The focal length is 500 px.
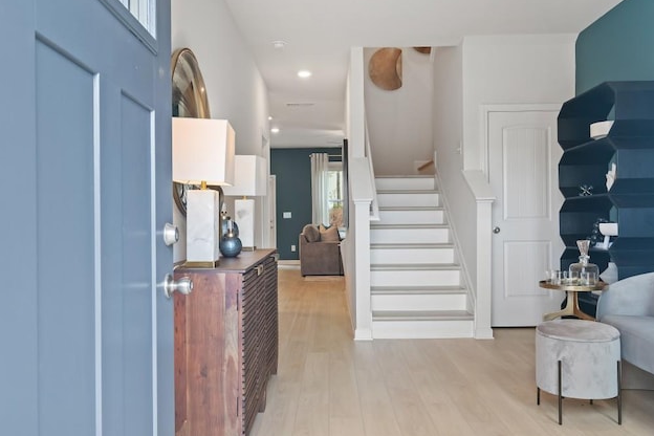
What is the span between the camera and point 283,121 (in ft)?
28.1

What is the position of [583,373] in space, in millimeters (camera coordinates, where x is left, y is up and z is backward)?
(-1266, -769, -2481)

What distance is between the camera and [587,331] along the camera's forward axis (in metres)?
2.58

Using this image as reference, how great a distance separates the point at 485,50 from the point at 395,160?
276cm

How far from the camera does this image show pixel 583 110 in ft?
13.3

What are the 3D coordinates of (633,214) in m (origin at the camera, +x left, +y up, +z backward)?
(-2.01, 0.02, -3.29)

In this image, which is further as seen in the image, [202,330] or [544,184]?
[544,184]

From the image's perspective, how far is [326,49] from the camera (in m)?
4.84

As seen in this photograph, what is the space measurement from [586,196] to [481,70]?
1589mm

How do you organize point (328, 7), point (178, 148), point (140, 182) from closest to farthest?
point (140, 182), point (178, 148), point (328, 7)

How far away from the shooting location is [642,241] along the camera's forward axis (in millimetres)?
3347

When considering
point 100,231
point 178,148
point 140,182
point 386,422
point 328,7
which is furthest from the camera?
point 328,7

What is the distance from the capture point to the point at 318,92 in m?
6.65

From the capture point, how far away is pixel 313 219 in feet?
38.3

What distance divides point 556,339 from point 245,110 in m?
3.23

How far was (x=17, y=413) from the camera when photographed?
1.93 ft

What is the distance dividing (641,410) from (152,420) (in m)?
2.71

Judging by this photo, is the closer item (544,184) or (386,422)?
(386,422)

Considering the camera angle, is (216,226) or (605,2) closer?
(216,226)

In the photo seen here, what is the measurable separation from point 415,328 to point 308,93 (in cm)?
366

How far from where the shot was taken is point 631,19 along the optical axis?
373cm

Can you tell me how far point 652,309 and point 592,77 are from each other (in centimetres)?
231

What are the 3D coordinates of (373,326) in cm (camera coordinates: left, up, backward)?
(-40, -94, -435)
